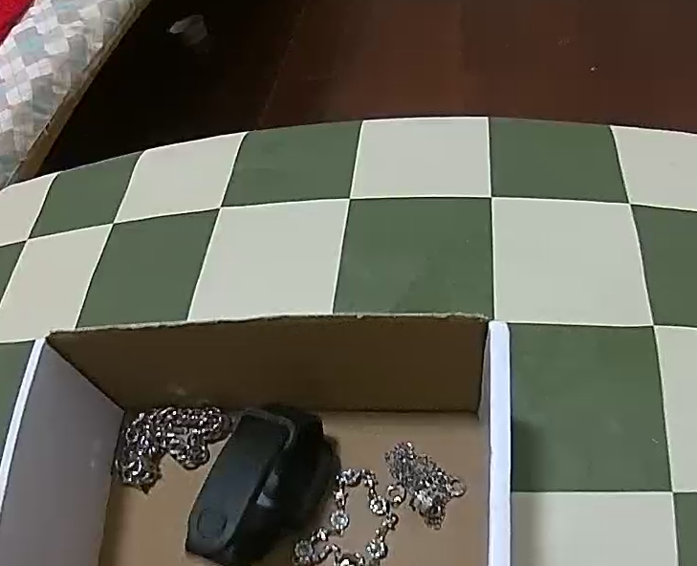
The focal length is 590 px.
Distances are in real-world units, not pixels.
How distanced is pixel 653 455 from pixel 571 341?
0.06 meters

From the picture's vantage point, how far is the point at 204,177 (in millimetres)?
355

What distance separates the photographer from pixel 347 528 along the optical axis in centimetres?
21.7

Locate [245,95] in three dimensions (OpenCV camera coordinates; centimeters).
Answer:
(-22.0, -39.6, 117.6)

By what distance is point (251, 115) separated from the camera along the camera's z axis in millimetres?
1127

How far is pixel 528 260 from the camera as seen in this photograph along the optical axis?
27.9 centimetres

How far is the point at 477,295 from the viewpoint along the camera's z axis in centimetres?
27.2

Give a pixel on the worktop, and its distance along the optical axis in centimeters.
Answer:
(426, 248), 29.3 centimeters

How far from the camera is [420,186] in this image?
1.047ft

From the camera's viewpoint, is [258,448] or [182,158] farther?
[182,158]

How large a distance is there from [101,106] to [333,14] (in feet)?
1.87

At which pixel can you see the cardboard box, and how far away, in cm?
(273, 354), 21.3 cm

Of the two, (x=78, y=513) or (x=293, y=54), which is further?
(x=293, y=54)

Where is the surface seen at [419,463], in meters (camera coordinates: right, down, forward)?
(0.028, 0.072, 0.227)

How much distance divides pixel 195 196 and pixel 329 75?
0.90m

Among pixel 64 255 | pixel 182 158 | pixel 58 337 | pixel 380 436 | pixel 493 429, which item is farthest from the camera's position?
pixel 182 158

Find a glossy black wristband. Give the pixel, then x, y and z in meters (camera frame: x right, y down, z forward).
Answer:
[258, 486], at (-0.031, 0.065, 0.185)

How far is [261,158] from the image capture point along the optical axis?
1.166 feet

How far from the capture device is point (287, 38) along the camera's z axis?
129.4cm

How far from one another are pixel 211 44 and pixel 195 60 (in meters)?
0.07
